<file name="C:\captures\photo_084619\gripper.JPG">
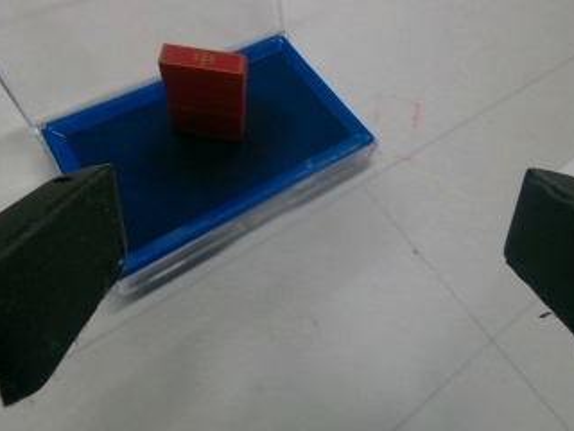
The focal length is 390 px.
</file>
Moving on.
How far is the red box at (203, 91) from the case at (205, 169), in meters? About 0.035 metres
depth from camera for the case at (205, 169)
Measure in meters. About 0.175 metres
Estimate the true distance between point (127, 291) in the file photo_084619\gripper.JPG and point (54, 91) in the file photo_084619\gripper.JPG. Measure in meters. About 0.120 metres
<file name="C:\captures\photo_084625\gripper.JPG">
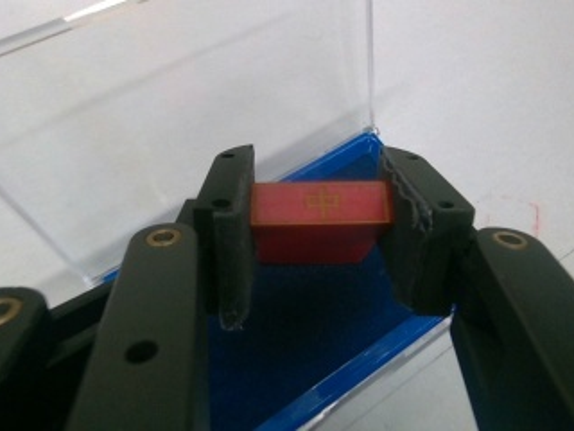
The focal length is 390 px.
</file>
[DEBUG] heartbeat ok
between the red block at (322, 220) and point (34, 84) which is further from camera Point (34, 84)
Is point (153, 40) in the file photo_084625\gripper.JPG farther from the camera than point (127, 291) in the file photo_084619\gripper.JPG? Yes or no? Yes
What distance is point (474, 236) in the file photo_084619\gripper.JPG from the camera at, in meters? About 0.191 metres
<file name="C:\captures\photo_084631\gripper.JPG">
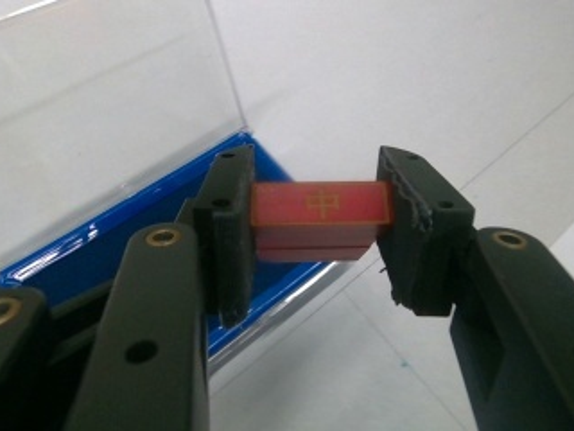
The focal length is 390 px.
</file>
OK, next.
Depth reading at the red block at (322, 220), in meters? About 0.098 metres
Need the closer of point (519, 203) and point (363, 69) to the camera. Point (519, 203)
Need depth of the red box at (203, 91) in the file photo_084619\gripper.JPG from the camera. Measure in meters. About 0.156 metres
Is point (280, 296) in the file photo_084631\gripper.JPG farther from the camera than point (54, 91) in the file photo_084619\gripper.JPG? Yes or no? No
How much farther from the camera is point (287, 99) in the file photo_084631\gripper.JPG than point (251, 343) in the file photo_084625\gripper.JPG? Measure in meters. 0.097 metres
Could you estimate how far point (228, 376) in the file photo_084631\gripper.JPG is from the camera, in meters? About 0.166 metres
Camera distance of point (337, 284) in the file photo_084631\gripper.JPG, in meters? About 0.187 metres
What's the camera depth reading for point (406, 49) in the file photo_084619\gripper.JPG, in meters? About 0.246 metres
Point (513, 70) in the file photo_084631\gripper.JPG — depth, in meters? About 0.260 metres
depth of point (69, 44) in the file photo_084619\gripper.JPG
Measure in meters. About 0.218 metres
